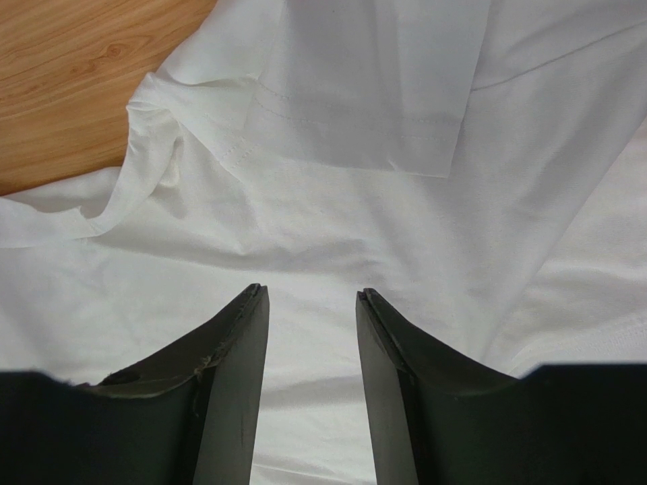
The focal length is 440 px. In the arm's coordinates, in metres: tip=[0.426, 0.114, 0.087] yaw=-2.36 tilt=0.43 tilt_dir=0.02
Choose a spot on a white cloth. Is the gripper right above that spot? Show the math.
White cloth: pixel (52, 278)
Spot straight below the gripper: (358, 200)
Offset right in the image ~ -0.232 m
Offset up in the image ~ -0.105 m
Image right, in the arm's axes = (cos(yaw), sin(yaw)) = (cos(-2.36), sin(-2.36)) = (-0.710, -0.704)
Image up, in the arm's axes = (-sin(yaw), cos(yaw)) = (0.704, -0.710)
Move = offset right * image right + offset up * image up = -0.232 * (-0.710, -0.704) + (-0.105) * (0.704, -0.710) = (0.091, 0.238) m
Goal = tip + move = (0.426, 0.114) + (0.091, 0.238) = (0.517, 0.352) m
Length of the move = sqrt(0.091**2 + 0.238**2) = 0.255 m
Lined up (within 0.02 m)? 0.255 >= 0.02, so no
